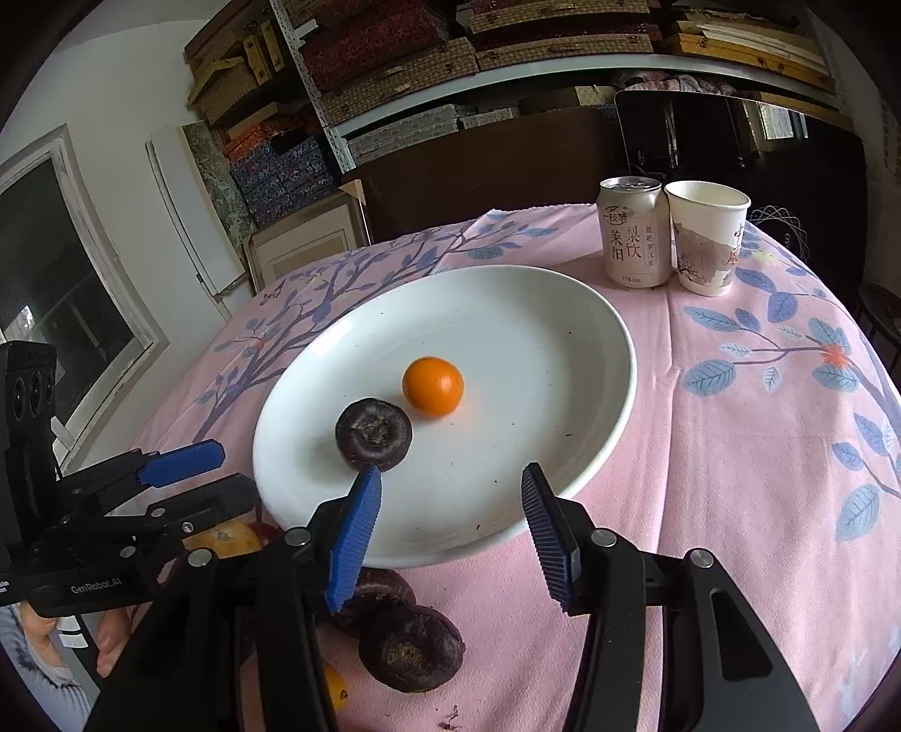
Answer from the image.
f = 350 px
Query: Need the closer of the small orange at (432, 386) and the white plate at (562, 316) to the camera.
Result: the small orange
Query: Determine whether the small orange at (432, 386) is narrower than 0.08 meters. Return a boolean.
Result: true
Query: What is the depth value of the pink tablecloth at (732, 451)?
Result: 14 centimeters
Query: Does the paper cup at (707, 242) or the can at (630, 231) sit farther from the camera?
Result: the can
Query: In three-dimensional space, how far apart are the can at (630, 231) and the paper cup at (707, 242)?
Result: 6 centimeters
